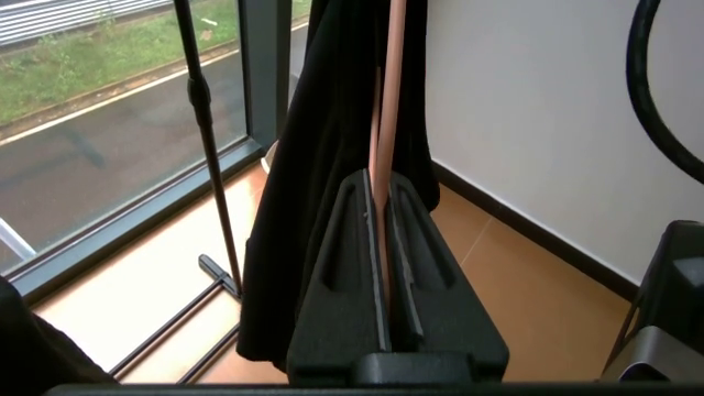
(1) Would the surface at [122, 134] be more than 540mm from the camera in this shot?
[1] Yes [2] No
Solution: [1]
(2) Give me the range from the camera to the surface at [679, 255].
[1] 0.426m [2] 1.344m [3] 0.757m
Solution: [1]
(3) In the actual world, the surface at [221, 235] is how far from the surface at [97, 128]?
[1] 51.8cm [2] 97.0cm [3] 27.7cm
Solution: [1]
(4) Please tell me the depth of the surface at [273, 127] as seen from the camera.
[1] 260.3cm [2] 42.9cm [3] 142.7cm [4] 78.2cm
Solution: [3]
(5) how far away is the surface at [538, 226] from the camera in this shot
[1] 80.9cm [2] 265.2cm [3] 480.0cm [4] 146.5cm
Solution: [4]
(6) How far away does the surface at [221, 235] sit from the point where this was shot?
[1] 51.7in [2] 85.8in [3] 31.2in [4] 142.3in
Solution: [1]
